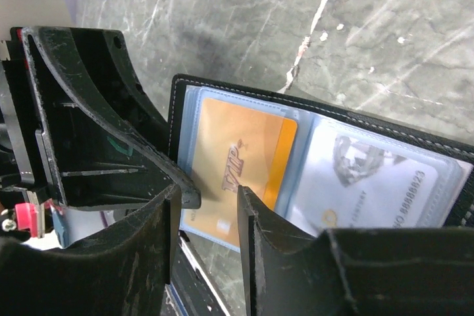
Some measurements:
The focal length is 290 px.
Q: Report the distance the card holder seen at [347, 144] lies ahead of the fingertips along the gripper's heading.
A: roughly 0.7 centimetres
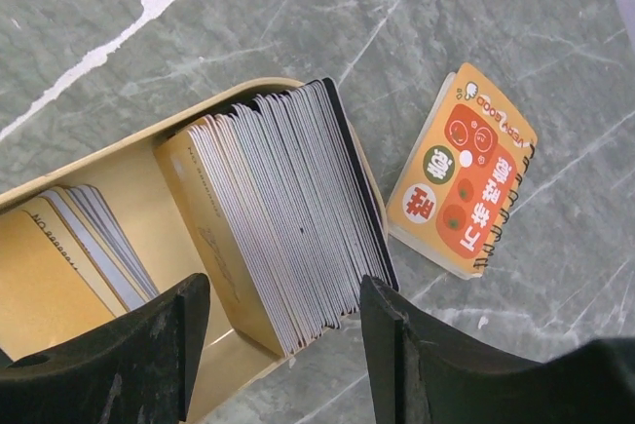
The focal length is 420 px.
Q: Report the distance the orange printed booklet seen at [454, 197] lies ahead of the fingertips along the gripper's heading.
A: roughly 9.3 centimetres
